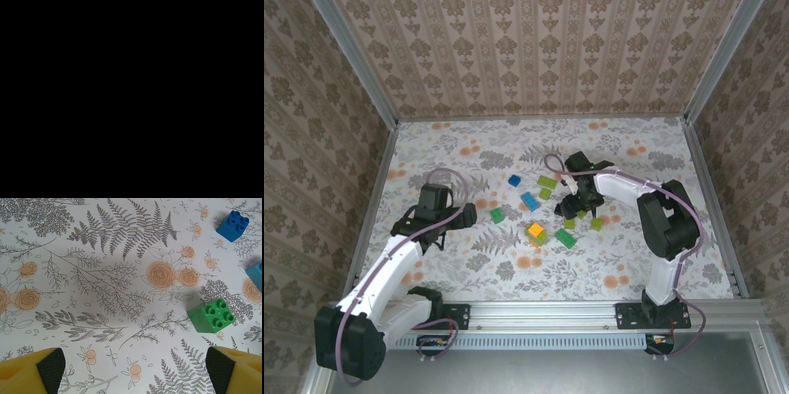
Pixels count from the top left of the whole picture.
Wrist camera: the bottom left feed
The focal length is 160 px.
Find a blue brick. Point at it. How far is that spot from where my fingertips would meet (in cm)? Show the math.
Where the fingertips would meet: pixel (135, 354), depth ≈ 9.4 cm
Blue brick: pixel (232, 225), depth ≈ 23.3 cm
Forward = object depth - fingertip depth = 23.3 - 9.4 = 13.9 cm
Right of the fingertips ≈ 14.7 cm
Down from the fingertips ≈ -13.9 cm
Straight-line distance = √(forward² + right² + down²) = √(13.9² + 14.7² + (-13.9)²) = 24.5 cm
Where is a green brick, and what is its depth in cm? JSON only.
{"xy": [212, 315], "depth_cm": 17.8}
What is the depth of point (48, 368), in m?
0.078
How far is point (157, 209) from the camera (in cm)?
24.5
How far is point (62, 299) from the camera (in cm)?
20.1
